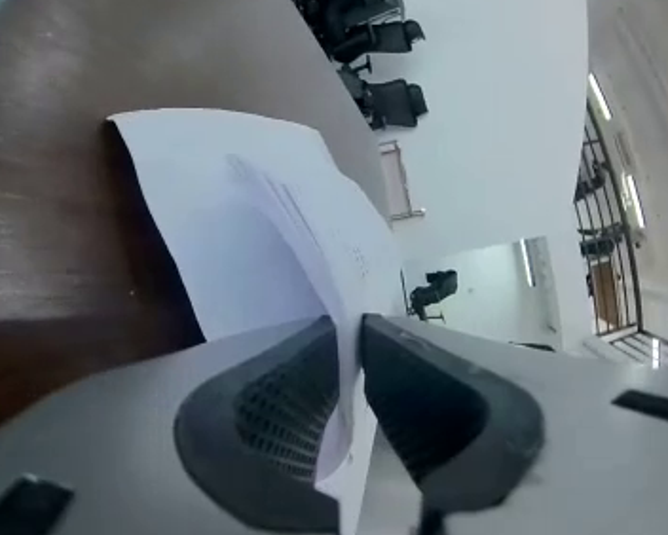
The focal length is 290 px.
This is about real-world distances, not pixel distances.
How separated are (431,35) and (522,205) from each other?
204.2 cm

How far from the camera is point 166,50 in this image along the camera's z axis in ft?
0.362

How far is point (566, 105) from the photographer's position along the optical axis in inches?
79.13

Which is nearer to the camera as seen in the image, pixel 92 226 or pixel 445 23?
pixel 92 226

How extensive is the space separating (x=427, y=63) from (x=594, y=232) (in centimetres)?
350.5

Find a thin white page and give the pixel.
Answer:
(247, 232)

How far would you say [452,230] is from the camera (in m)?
2.555

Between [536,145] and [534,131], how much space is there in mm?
134

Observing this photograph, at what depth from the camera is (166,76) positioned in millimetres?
114

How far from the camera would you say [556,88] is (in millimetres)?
2000

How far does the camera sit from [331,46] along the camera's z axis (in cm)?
191.5

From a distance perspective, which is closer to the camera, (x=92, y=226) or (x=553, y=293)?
(x=92, y=226)

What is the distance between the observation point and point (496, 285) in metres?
4.889

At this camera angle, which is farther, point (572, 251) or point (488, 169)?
point (572, 251)

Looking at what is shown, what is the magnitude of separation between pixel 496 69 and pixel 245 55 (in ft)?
10.320

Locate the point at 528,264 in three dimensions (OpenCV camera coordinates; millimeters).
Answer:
(3277, 114, 4395)

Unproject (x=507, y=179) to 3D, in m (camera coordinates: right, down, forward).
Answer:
(1.633, -0.745, 2.329)

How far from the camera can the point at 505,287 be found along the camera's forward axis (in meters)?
4.842
